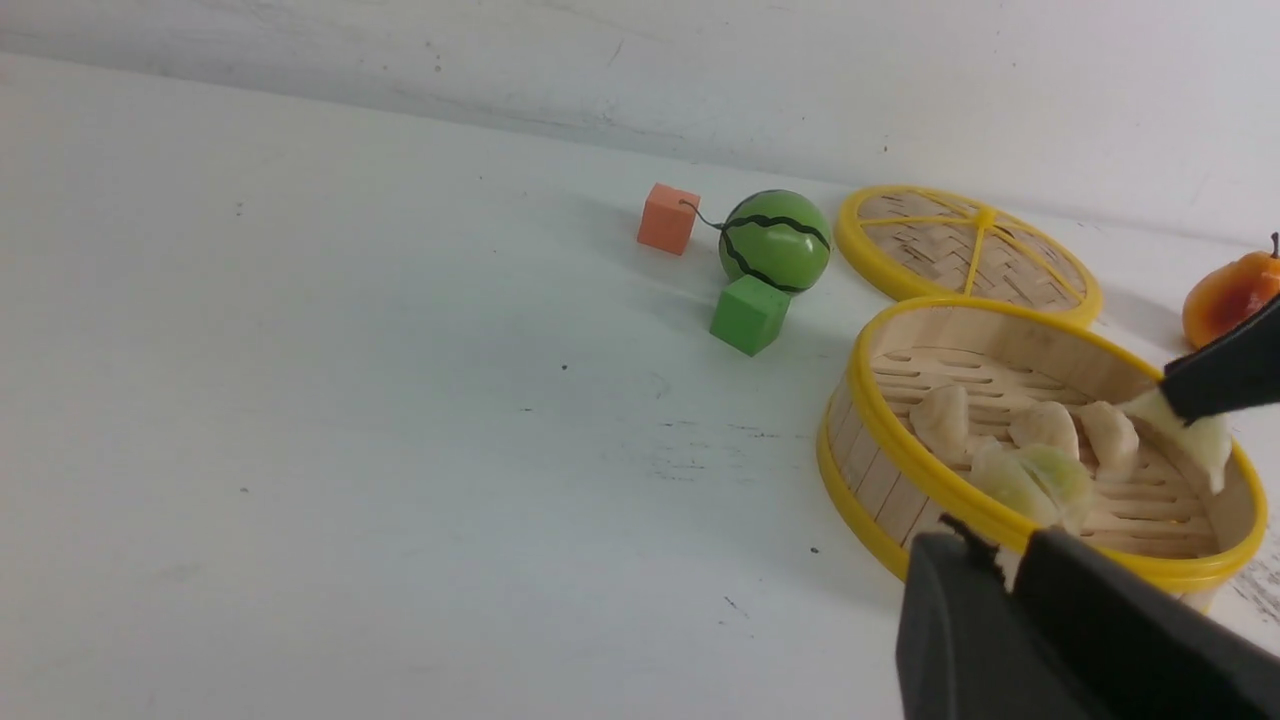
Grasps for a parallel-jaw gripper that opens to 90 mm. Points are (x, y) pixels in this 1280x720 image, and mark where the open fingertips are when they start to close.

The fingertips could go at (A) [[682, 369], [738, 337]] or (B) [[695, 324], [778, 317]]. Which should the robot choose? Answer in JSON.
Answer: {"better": "B", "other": "finger_hits_object"}

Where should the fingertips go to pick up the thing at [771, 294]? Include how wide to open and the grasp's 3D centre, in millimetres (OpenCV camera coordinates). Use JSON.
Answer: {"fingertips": [[710, 309], [783, 348]], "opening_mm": 57, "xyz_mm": [67, -29, 597]}

